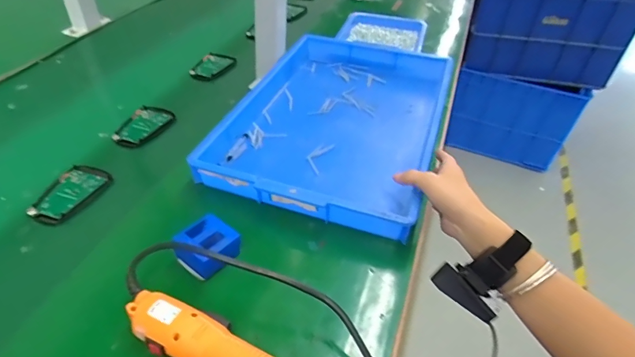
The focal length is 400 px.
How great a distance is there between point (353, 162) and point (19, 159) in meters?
0.46

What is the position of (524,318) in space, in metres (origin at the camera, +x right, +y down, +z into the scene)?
(0.203, 0.138, 0.401)

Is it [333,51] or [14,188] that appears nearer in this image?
[14,188]

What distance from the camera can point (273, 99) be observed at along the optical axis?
0.67 meters

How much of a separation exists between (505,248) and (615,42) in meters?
1.45

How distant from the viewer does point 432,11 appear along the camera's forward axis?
1.07 m

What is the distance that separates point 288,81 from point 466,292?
46.0 cm

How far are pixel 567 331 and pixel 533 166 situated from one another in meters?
1.49

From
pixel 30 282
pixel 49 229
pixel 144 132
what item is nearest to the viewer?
pixel 30 282

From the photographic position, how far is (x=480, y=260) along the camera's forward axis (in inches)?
16.45

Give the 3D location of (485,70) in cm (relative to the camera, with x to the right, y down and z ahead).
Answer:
(66.1, -42.6, 160.0)

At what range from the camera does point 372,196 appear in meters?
0.52

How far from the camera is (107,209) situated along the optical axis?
500 millimetres

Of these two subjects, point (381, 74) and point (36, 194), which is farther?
point (381, 74)

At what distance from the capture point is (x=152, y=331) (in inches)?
13.72

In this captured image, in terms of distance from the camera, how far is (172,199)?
0.52 metres

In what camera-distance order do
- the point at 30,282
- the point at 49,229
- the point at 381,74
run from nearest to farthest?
1. the point at 30,282
2. the point at 49,229
3. the point at 381,74

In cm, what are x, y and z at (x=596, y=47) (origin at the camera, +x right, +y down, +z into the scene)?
(97.7, -46.3, 143.0)

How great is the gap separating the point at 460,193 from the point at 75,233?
1.442 feet

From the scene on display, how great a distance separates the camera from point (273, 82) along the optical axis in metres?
0.69

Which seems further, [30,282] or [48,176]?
[48,176]

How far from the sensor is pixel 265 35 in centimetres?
67.6

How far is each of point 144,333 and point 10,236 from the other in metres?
0.24
